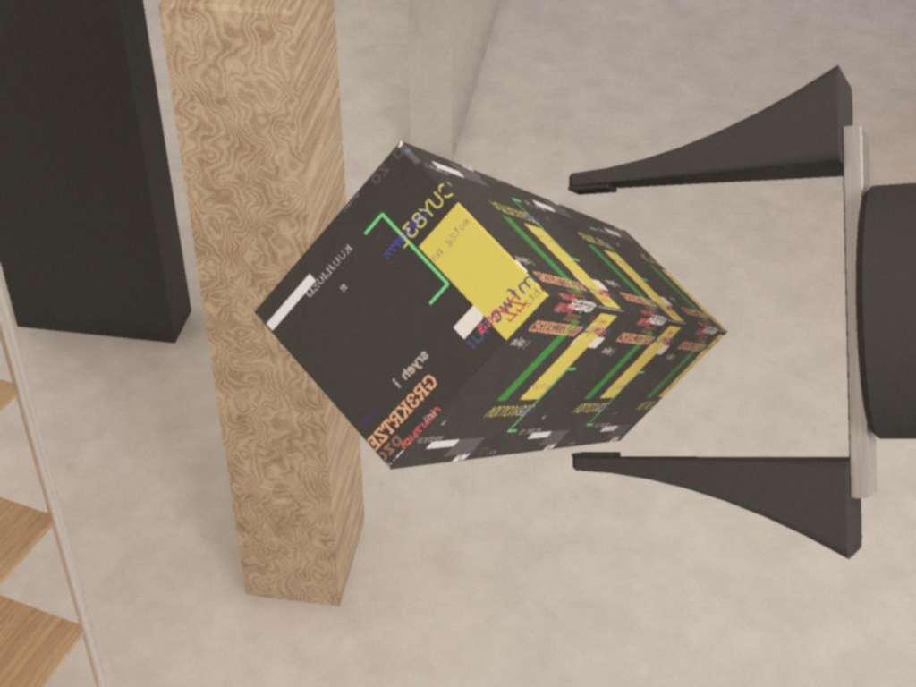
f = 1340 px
| the box at (481, 318) z-depth | 0.4 meters |
| the point at (364, 682) z-depth | 1.6 meters |
| the point at (506, 177) z-depth | 2.5 meters |
| the point at (593, 277) z-depth | 0.4 meters |
| the point at (671, 406) z-depth | 2.0 meters |
| the point at (281, 203) z-depth | 1.3 meters |
| depth reading for the point at (472, 661) | 1.7 meters |
| the point at (370, 609) depth from viewpoint | 1.7 meters |
